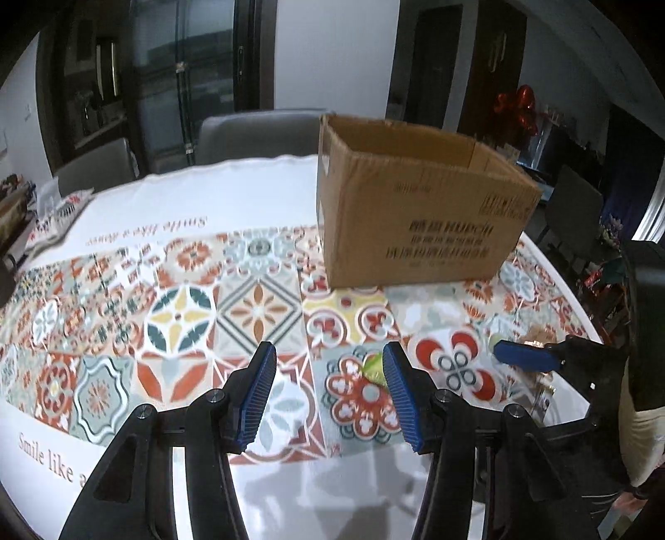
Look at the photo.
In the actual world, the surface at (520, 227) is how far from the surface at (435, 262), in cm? Around 11.7 centimeters.
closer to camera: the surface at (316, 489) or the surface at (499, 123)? It looks like the surface at (316, 489) is nearer.
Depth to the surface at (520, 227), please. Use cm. Its depth is about 23.0 centimeters.
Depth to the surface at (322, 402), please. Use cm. Approximately 19.4 centimeters.
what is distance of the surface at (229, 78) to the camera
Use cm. Approximately 92.8 centimeters.
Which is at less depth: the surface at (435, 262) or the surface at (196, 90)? It's the surface at (435, 262).
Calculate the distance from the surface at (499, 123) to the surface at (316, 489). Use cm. They're about 295.7 centimeters apart.
